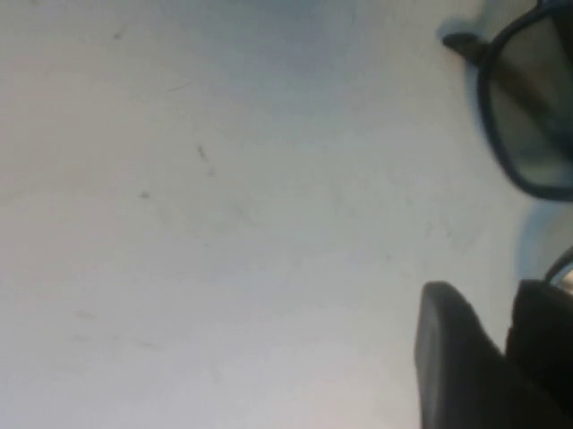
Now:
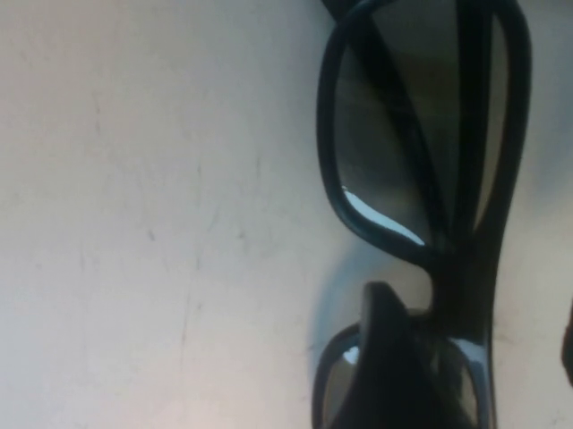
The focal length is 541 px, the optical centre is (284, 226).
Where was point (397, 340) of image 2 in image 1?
on the gripper
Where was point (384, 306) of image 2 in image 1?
on the gripper
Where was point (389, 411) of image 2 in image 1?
on the gripper
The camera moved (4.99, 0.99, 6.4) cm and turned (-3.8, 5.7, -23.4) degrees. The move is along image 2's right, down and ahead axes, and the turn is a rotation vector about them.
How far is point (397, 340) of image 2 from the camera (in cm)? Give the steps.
In image 1: it moves with the camera, so can't triangulate
Estimated depth: about 8.8 cm
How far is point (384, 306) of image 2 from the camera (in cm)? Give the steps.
In image 1: it moves with the camera, so can't triangulate
Estimated depth: about 10.3 cm
